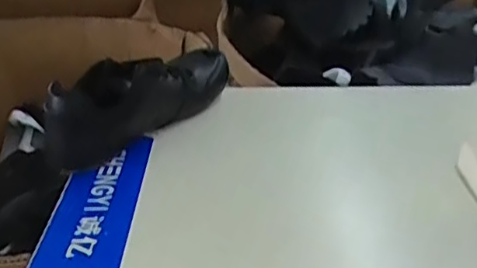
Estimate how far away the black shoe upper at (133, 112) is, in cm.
68.2
